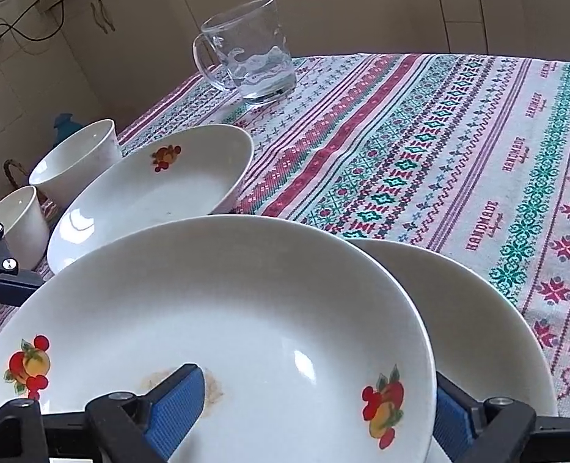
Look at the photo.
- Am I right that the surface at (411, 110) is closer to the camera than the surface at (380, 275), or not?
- No
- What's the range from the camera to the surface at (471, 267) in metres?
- 0.214 m
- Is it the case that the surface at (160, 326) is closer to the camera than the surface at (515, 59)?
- Yes
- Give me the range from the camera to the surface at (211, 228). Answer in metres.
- 0.190 m
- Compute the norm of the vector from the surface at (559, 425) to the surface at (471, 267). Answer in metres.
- 0.147 m
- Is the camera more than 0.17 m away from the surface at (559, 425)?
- No
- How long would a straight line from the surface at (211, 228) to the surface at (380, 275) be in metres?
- 0.075 m
